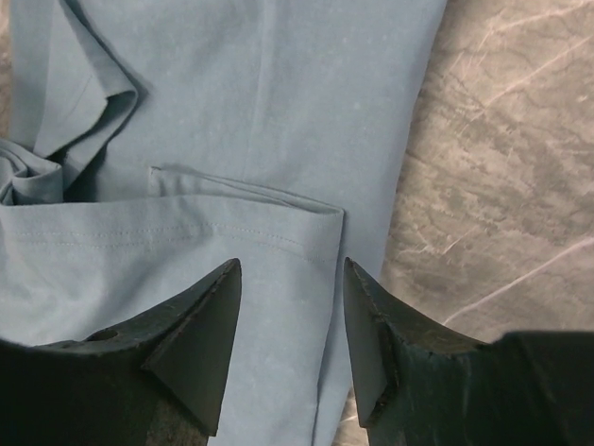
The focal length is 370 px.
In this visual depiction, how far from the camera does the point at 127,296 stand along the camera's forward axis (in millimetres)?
218

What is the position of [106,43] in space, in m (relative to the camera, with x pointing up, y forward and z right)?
(0.107, 0.222, -0.114)

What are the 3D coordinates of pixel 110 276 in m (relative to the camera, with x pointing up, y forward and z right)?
(-0.029, 0.201, -0.100)

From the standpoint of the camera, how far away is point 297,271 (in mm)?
207

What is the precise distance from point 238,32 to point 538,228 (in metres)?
0.18

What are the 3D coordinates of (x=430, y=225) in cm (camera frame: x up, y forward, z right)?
(-0.1, 18.5, 6.7)

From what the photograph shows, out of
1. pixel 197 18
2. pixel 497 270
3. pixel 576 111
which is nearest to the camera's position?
pixel 576 111

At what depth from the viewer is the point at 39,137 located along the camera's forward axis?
240 millimetres

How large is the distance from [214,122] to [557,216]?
0.18 metres

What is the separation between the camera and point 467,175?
175 millimetres

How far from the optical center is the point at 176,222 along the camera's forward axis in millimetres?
203

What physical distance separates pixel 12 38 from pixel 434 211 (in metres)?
0.28

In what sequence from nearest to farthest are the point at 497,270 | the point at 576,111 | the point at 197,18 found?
the point at 576,111 → the point at 497,270 → the point at 197,18

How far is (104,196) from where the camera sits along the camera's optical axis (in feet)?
0.79

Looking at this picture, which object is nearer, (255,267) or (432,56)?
(432,56)

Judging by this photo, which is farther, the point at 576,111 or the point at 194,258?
the point at 194,258

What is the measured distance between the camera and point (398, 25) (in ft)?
0.56

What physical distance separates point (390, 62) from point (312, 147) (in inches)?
2.19

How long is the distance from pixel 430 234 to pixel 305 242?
6.3 centimetres

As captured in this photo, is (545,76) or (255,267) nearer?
(545,76)

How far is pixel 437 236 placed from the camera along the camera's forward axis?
185 millimetres

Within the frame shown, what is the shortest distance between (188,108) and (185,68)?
22mm

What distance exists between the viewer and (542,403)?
0.098 feet
